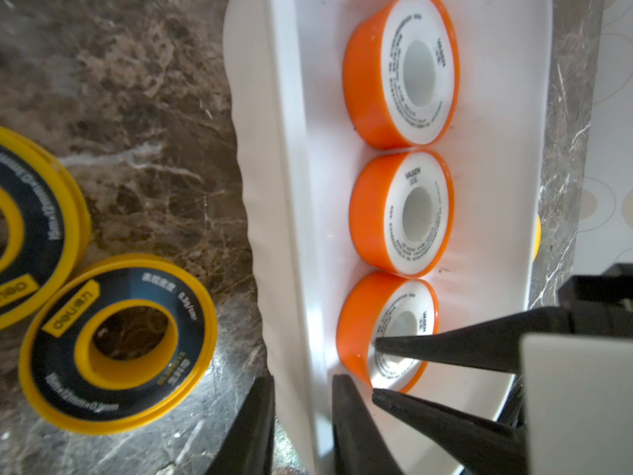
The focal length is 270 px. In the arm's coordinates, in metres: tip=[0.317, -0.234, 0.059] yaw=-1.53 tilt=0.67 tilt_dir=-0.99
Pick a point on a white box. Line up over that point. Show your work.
White box: pixel (286, 164)
Going straight down, the gripper lands at: (248, 332)
Error right in the picture ≈ -0.016 m, after correcting for the viewing angle (in raw pixels, the point is right of the landing spot)
Error up in the picture ≈ 0.070 m
Picture right, in the arm's axes = (cos(yaw), sin(yaw)) = (cos(-1.53), sin(-1.53)) = (0.041, -0.999)
Picture up, in the arm's axes = (-sin(yaw), cos(yaw)) = (0.999, 0.041)
Move = error right × picture right + error up × picture up = -0.016 × (0.041, -0.999) + 0.070 × (0.999, 0.041) = (0.069, 0.019) m
New position = tip + move = (0.317, -0.234) + (0.069, 0.019) = (0.386, -0.215) m
Length of the move = √(0.069² + 0.019²) = 0.072 m
Lined up to begin with (within 0.02 m)? 0.072 ≥ 0.02, so no
